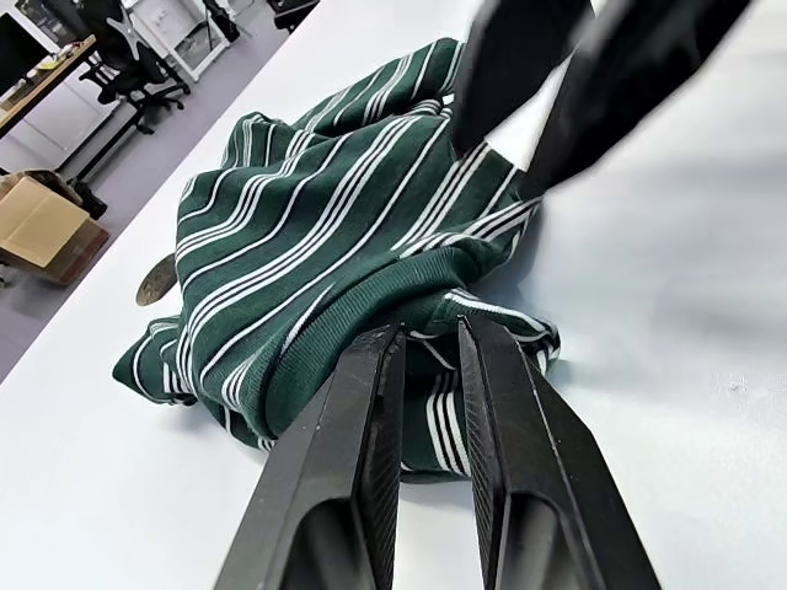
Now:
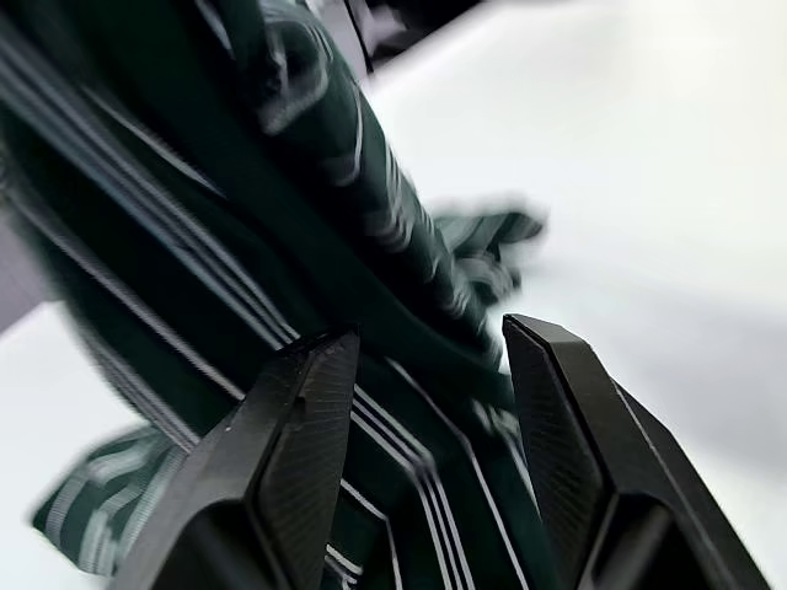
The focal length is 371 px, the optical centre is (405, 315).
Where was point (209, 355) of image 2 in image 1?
moved
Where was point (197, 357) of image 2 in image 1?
moved
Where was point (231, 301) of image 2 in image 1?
moved
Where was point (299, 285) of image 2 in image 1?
moved
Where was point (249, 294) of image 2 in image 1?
moved
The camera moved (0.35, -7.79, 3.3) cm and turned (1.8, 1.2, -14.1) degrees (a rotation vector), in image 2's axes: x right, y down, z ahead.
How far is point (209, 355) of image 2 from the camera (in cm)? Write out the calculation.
In image 1: it moved, so can't triangulate
Depth by eye ~ 10.0 cm
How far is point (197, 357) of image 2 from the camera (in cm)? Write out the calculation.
In image 1: it moved, so can't triangulate
Depth by eye ~ 9.8 cm
